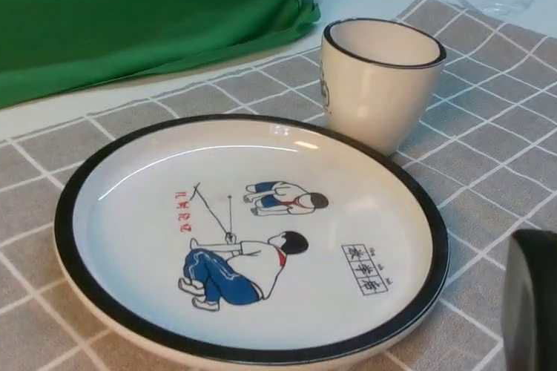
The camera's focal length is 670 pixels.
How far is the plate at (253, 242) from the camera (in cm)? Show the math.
Real span ≈ 18.3 cm
Edge pixels: (55, 242), (447, 242)
Apparent span = 447 - 55 = 392 px
Depth = focal length * real span / apparent span = 670 * 18.3 / 392 = 31.3 cm
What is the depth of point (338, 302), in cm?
31.1
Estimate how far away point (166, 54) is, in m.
0.49
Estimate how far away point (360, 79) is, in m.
0.39
